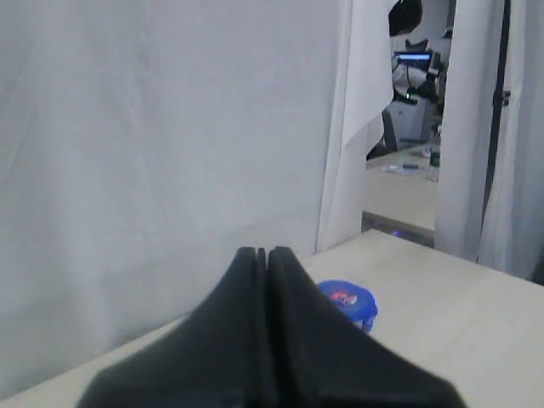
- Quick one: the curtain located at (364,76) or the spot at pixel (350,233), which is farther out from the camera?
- The spot at pixel (350,233)
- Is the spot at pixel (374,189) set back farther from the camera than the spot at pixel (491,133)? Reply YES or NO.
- YES
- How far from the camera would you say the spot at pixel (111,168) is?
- Roughly 66.5 cm
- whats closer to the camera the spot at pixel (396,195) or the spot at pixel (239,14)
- The spot at pixel (239,14)
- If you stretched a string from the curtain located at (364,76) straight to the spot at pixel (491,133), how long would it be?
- Roughly 38.2 cm
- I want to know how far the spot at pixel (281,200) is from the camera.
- Roughly 96.6 cm
